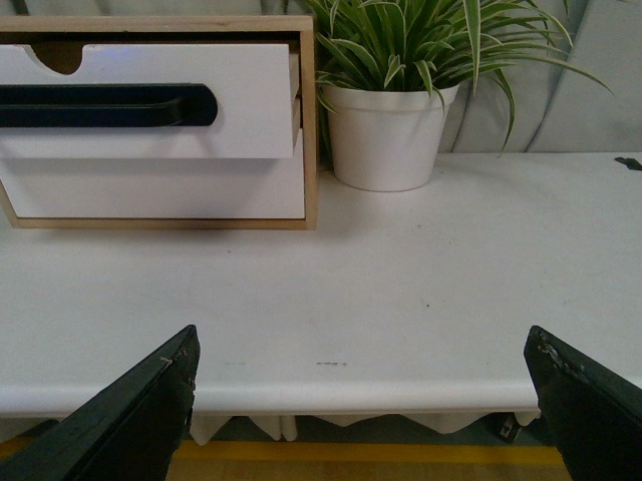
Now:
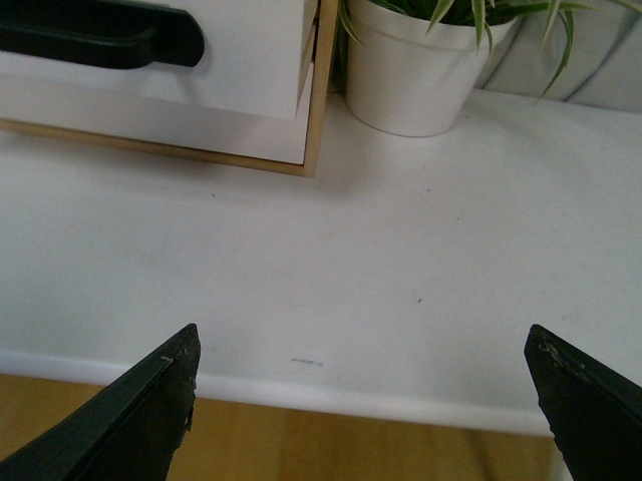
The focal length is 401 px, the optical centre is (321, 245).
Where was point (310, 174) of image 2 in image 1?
[312, 227]
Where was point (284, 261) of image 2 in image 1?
[299, 291]
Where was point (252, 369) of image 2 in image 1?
[281, 375]
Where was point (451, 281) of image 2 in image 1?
[454, 289]
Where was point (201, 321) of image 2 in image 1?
[229, 343]
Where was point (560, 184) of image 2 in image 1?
[536, 209]
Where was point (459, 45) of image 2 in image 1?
[418, 107]
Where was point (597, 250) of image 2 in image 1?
[584, 252]
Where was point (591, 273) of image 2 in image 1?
[583, 269]
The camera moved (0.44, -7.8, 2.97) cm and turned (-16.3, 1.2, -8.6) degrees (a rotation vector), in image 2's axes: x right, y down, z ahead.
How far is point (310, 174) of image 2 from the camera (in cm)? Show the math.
Same point in image 1: (312, 227)
Lens distortion: small
Without the rotation = (312, 227) rotated by (16.3, -1.2, 8.6) degrees = (315, 106)
Shift in y = 106 - 174 = -68 px
Pixels from centre = 106 - 245 = -139 px
Depth = (focal length * move down - pixels from centre * move ahead) / shift = (401 * (-7.8) - (-139) * 2.97) / (-68) = (-3127.8 - (-412.83)) / (-68) = -2714.97 / (-68) = 39.9 cm
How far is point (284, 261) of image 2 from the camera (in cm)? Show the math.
Same point in image 1: (299, 291)
Lens distortion: small
Without the rotation = (299, 291) rotated by (16.3, -1.2, 8.6) degrees = (292, 172)
Shift in y = 172 - 261 = -89 px
Pixels from centre = 172 - 245 = -73 px
Depth = (focal length * move down - pixels from centre * move ahead) / shift = (401 * (-7.8) - (-73) * 2.97) / (-89) = (-3127.8 - (-216.81)) / (-89) = -2910.99 / (-89) = 32.7 cm
